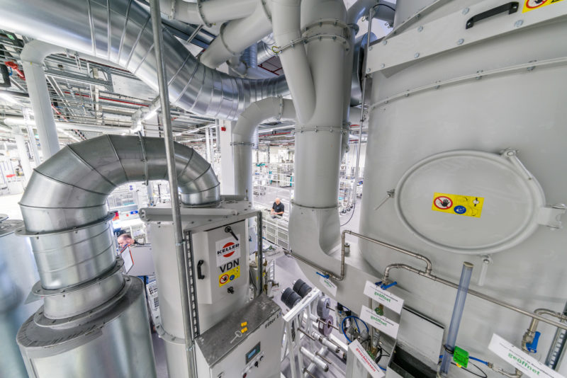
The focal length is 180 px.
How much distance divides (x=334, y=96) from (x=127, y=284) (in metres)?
2.26

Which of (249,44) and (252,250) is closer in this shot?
(249,44)

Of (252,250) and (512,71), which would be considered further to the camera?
(252,250)

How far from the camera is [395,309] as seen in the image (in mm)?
1145

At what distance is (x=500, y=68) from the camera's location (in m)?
0.82

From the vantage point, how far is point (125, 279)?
1515 mm

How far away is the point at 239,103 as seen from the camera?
97.3 inches

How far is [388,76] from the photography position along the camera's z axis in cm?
126

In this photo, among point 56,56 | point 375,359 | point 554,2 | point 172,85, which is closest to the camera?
point 554,2

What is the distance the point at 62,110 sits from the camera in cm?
470

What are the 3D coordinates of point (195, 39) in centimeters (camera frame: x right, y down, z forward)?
(-128, -217, 268)

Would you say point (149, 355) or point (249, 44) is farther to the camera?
point (249, 44)

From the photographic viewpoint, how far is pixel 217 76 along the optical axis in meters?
2.13

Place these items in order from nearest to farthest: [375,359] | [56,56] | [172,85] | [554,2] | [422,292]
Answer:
1. [554,2]
2. [422,292]
3. [375,359]
4. [172,85]
5. [56,56]

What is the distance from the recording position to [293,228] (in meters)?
1.83

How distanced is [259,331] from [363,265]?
988 mm

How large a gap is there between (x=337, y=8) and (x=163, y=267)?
2371 millimetres

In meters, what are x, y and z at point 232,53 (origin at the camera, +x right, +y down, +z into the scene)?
(-0.59, -1.57, 2.13)

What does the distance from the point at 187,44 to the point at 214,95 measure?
1322 mm

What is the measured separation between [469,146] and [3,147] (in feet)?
60.3

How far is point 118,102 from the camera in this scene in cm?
397

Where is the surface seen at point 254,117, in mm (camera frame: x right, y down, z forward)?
(-361, -896, 2322)

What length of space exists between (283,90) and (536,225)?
8.52ft
